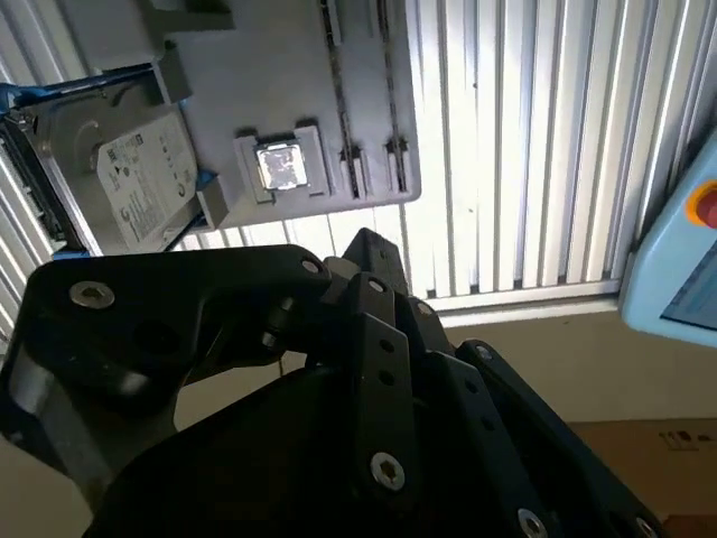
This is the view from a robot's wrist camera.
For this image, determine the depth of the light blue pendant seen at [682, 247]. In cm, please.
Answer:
34.9cm.
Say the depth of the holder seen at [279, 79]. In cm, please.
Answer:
31.5cm.
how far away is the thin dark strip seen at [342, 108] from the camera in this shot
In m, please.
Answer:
0.323m.
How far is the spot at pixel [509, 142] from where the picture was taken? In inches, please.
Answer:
13.5in.
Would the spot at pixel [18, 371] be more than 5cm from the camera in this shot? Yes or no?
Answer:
Yes.
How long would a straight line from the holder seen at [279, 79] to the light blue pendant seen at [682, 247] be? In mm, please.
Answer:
338mm.
